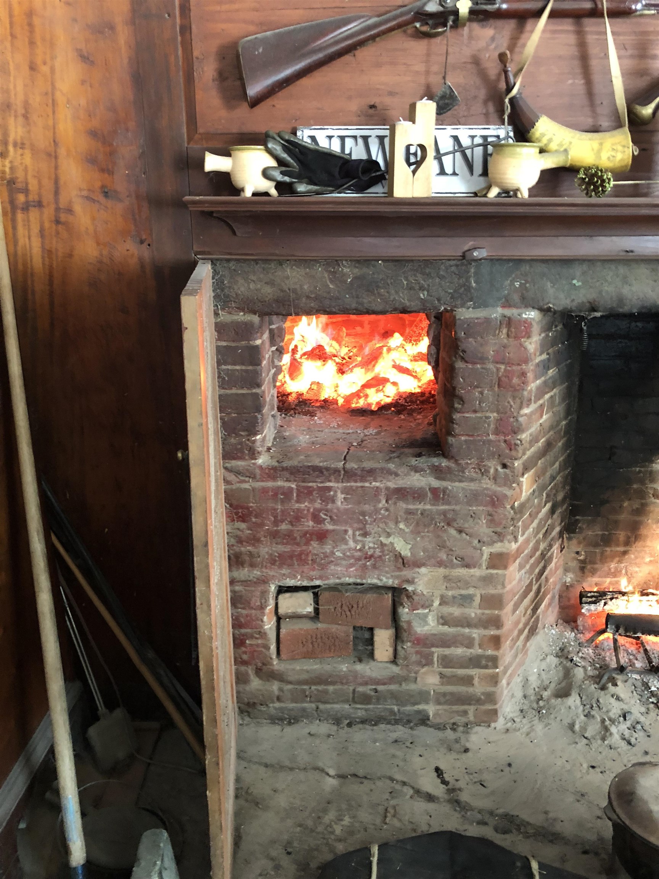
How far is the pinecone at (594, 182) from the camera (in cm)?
141.1
